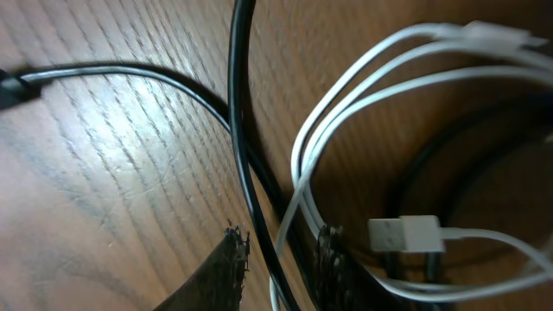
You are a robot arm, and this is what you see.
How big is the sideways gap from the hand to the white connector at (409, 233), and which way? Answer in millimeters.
It's 53 millimeters to the right.
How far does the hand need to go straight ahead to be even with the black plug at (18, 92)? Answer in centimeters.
About 3.1 centimeters along the axis.
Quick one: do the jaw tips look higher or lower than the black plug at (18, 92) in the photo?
The jaw tips are lower in the photo.
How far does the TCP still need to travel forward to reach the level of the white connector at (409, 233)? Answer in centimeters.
Looks like 1.5 centimeters.
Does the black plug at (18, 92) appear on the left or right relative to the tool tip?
From what I can see, left.
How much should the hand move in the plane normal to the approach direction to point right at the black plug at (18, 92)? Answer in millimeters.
Move the gripper 95 millimeters to the left and 49 millimeters up.
